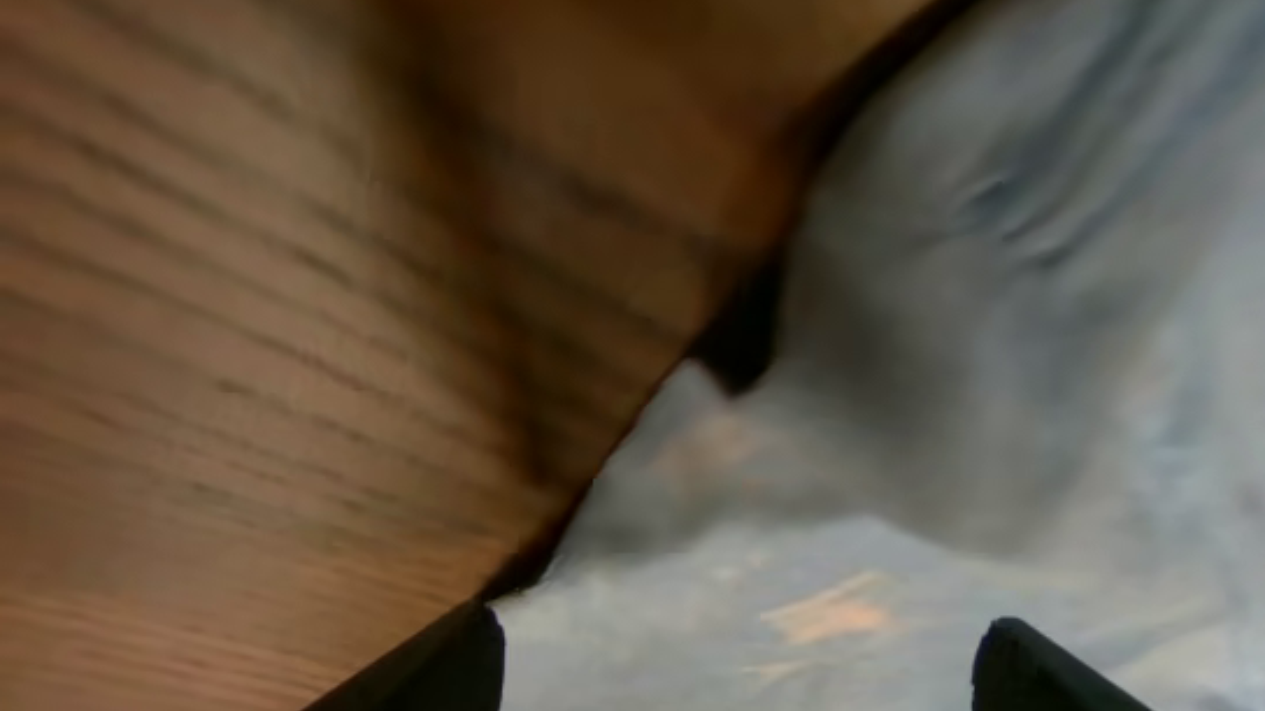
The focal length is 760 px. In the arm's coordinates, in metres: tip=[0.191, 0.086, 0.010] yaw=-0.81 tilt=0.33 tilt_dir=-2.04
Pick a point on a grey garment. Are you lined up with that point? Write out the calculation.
Grey garment: pixel (1110, 419)
Spot straight below the gripper: (721, 497)
Gap right in the picture ≈ 0.057 m
Gap up in the picture ≈ 0.011 m
Picture right, in the arm's axes = (cos(yaw), sin(yaw)) = (cos(-0.81), sin(-0.81)) = (0.689, -0.724)
Picture up, in the arm's axes = (-sin(yaw), cos(yaw)) = (0.724, 0.689)
Move = gap right · picture right + gap up · picture up = 0.057 · (0.689, -0.724) + 0.011 · (0.724, 0.689) = (0.047, -0.034) m
Goal = tip + move = (0.191, 0.086) + (0.047, -0.034) = (0.238, 0.052) m
Length of the move = √(0.047² + (-0.034)²) = 0.058 m
Lined up (within 0.02 m)? 0.058 ≥ 0.02, so no
